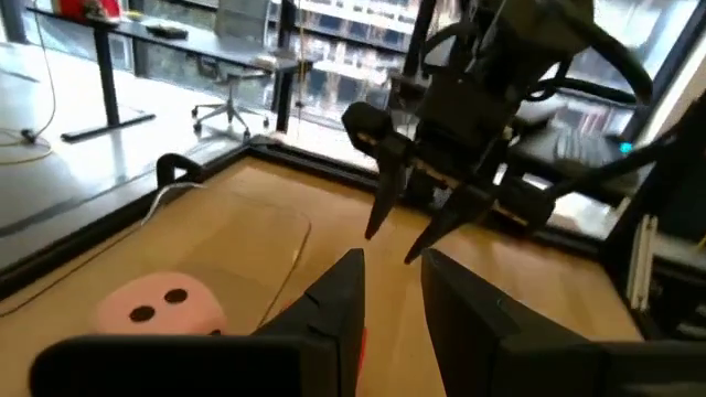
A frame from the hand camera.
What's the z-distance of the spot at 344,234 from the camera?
59.7 centimetres.
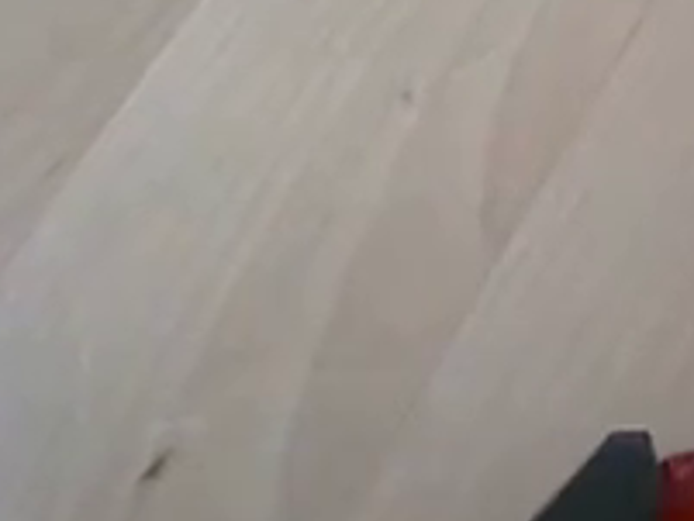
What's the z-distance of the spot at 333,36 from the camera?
12.8 centimetres.
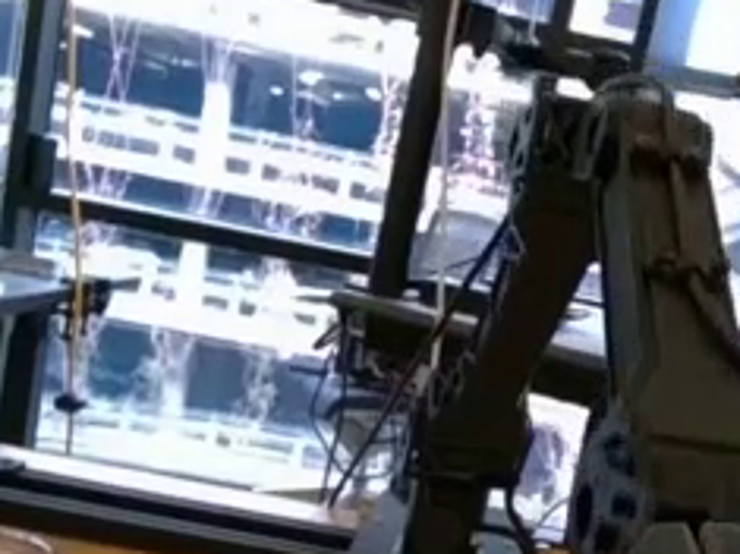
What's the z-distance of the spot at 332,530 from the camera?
79.2 centimetres.
